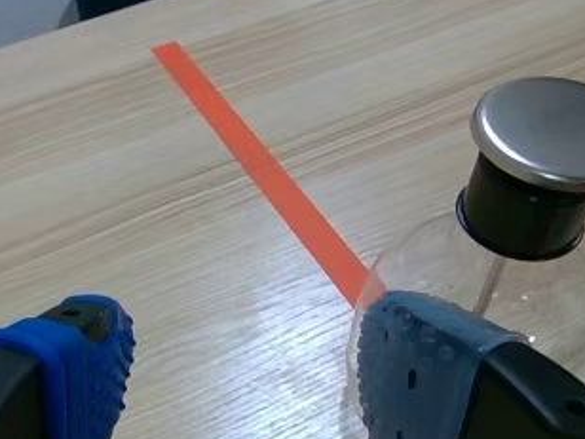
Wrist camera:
Q1. Give a pixel on a flask, and its distance along the optical axis in inches. Don't guess: give None if it isn't shown.
A1. 502,276, 10.0 inches

